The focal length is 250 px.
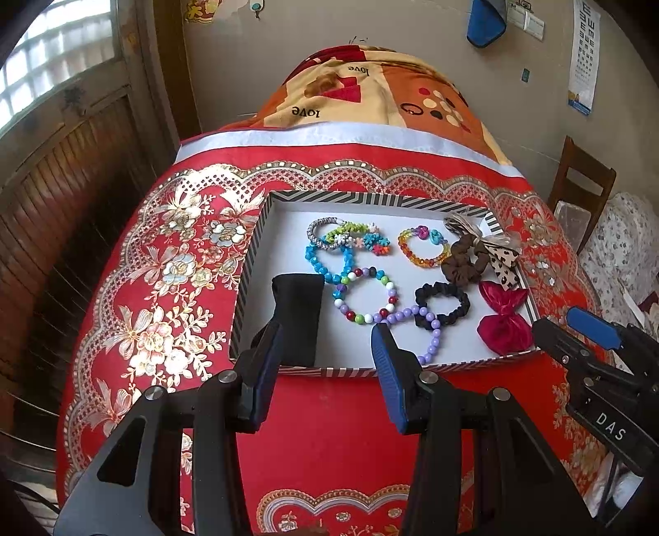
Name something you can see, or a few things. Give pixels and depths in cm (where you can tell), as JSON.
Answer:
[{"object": "wooden chair", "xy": [585, 190]}, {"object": "amber bead bracelet", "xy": [424, 248]}, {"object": "lilac bead bracelet", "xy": [428, 330]}, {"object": "brown scrunchie", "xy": [466, 262], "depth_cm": 27.3}, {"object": "multicolour bead bracelet", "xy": [367, 299]}, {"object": "patterned blanket", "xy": [371, 91], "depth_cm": 41.7}]

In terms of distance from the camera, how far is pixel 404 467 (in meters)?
0.166

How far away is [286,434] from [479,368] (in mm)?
202

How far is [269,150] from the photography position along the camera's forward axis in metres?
0.381

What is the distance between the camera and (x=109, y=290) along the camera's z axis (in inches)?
10.36

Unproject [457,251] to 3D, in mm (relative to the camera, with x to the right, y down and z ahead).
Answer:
(169, -25, 296)

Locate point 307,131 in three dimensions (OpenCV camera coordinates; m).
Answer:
(-0.032, -0.241, 0.392)

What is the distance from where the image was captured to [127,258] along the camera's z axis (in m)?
0.298

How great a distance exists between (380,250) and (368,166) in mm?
150

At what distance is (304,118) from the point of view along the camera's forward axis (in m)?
0.407

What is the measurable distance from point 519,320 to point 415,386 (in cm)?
23.6

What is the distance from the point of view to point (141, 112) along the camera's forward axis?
0.409m

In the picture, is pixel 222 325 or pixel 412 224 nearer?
pixel 222 325

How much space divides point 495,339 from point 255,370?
9.41 inches

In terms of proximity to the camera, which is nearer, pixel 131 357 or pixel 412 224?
pixel 131 357

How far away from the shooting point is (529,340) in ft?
0.664

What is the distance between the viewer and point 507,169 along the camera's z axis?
16.13 inches

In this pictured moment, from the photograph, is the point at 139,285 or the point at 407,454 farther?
the point at 139,285
